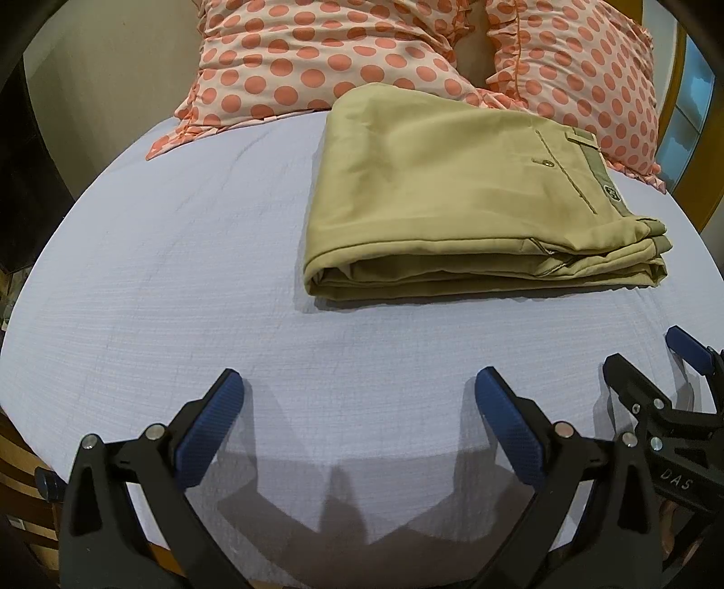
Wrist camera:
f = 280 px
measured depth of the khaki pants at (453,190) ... 0.149 m
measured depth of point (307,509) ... 0.083 m
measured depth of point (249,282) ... 0.143 m
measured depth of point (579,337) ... 0.124 m
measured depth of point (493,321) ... 0.132 m
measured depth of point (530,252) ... 0.116 m
